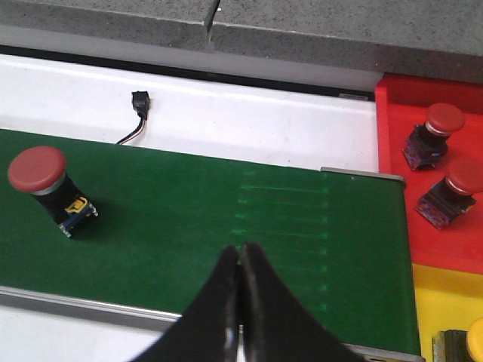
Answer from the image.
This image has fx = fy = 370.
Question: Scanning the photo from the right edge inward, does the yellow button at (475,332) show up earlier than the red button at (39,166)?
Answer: yes

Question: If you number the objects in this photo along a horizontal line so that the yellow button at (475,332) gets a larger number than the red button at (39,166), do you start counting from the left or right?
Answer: left

